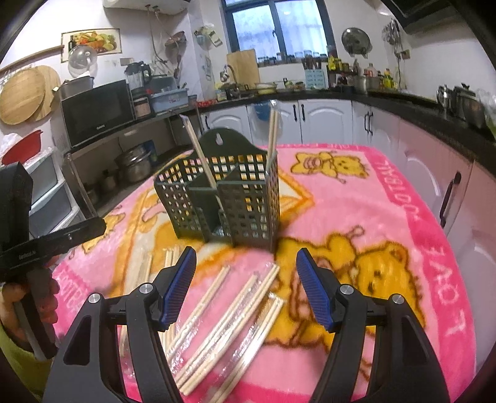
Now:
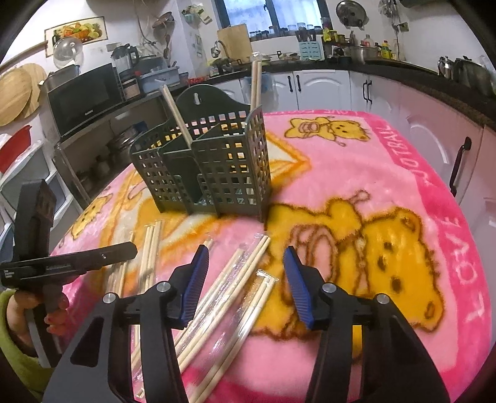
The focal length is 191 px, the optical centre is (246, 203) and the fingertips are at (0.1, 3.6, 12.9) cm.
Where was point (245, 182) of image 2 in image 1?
[261, 219]
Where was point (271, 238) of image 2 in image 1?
[280, 266]
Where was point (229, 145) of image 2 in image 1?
[250, 187]
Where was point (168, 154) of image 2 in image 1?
[194, 190]
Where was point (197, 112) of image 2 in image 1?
[218, 150]
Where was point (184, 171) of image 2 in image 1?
[204, 203]
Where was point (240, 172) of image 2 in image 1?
[257, 211]
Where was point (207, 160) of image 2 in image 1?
[229, 199]
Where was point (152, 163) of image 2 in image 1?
[175, 194]
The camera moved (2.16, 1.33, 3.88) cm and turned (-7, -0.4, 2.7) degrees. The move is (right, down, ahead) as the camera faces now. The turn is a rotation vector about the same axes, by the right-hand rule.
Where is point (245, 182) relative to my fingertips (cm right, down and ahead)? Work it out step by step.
In image 1: (261, 219)
Lens distortion: small
Without the rotation = (261, 219) rotated by (7, 0.4, -2.7) degrees = (262, 195)
Parallax in x = 262 - 245 = 17 px
Pixels from centre = 262 - 246 = 16 px
Depth = (focal length · move right - pixels from centre · move ahead) / parallax = (191 · 2.16 - 16 · 3.88) / 17 = (412.56 - 62.08) / 17 = 350.48 / 17 = 20.6 cm
Right of the camera = (x - centre x) · depth / focal length = (245 - 246) · 20.6 / 191 = -0.1 cm
Down from the camera = (y - centre y) · depth / focal length = (182 - 203) · 20.6 / 191 = -2.3 cm
From the fingertips = (right, down, depth) - fingertips = (-0.1, -2.3, 20.6) - (0.1, 3.6, 12.9) = (-0.2, -5.9, 7.7) cm
Between the fingers? no
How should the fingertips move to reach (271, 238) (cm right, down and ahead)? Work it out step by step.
In image 1: (280, 266)
Lens distortion: too large to triangulate
Estimated depth ≈ 20.6 cm
Right of the camera = (x - centre x) · depth / focal length = (271 - 246) · 20.6 / 191 = 2.7 cm
Down from the camera = (y - centre y) · depth / focal length = (238 - 203) · 20.6 / 191 = 3.8 cm
From the fingertips = (right, down, depth) - fingertips = (2.7, 3.8, 20.6) - (0.1, 3.6, 12.9) = (2.6, 0.2, 7.7) cm
Between the fingers? no
